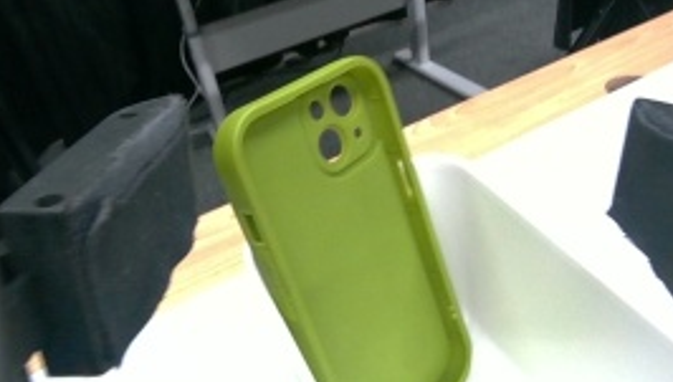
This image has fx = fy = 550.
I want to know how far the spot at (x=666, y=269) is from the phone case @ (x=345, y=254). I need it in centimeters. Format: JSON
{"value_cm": 13.1}
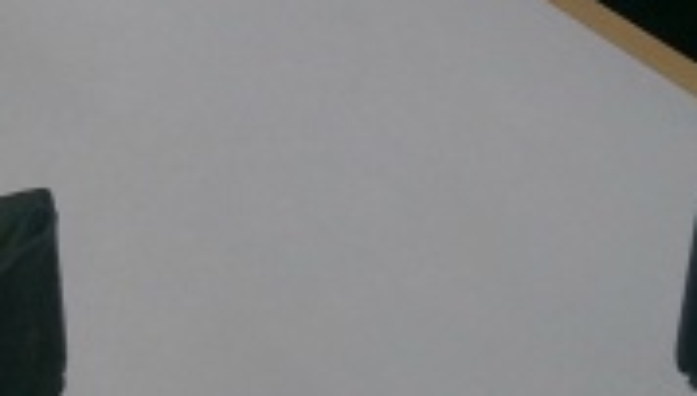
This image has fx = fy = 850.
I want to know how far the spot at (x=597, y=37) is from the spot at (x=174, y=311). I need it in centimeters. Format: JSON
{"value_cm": 31.4}
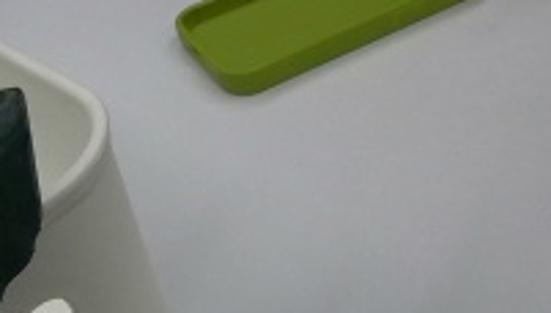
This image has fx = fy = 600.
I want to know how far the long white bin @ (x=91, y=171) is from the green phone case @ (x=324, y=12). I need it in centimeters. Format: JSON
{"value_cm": 22.8}
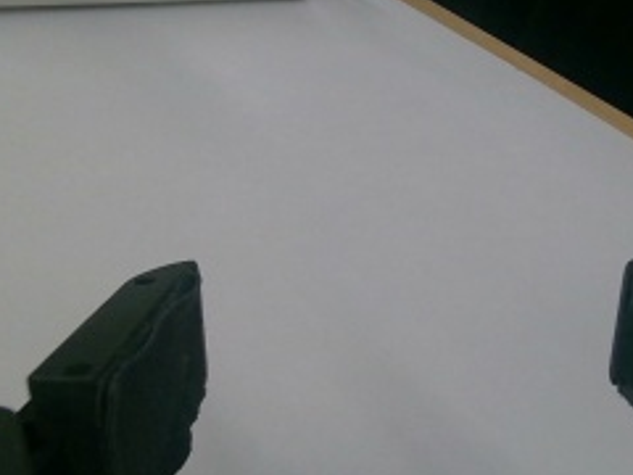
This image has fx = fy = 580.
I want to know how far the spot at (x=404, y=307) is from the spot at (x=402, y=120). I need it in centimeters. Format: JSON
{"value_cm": 14.9}
